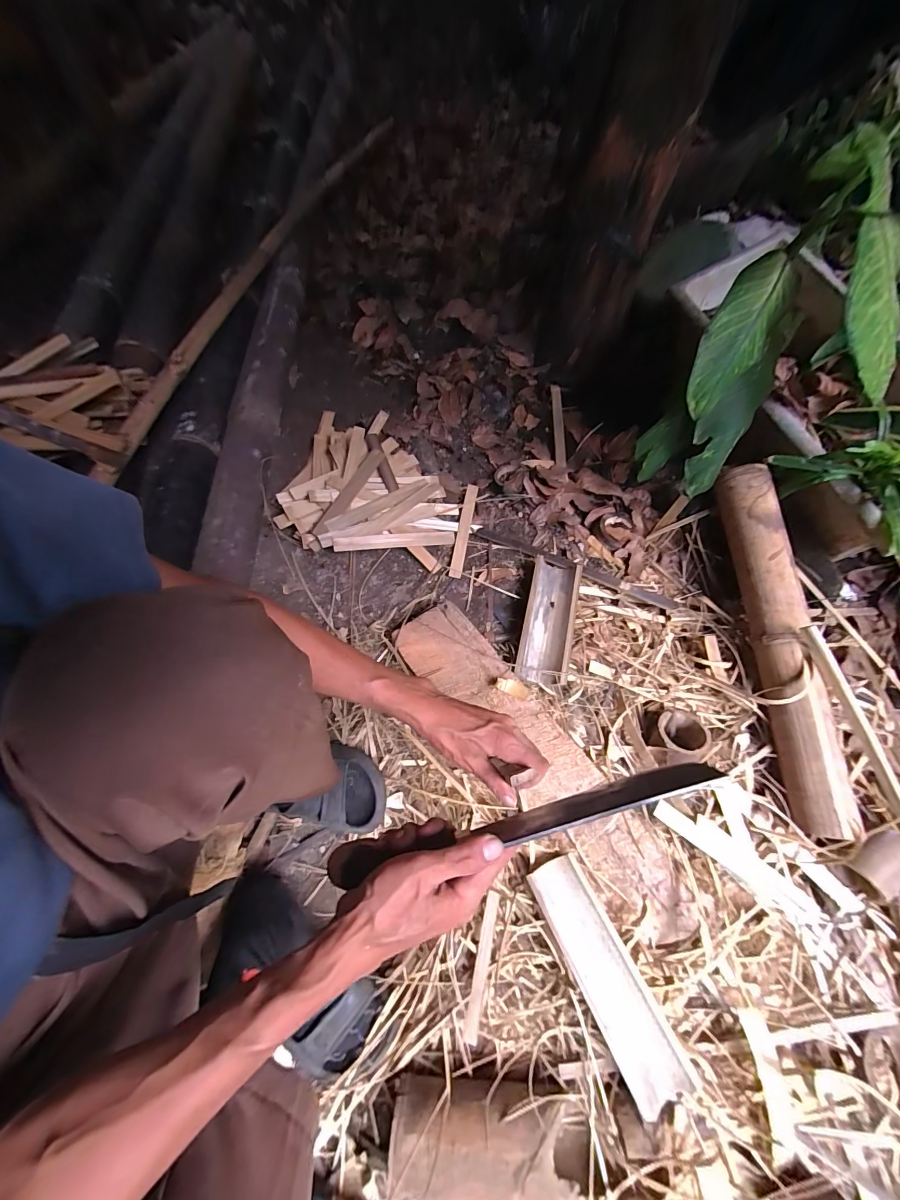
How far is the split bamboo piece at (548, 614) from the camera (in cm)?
69.1
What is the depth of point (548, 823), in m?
0.313
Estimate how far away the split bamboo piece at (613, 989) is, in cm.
46.5
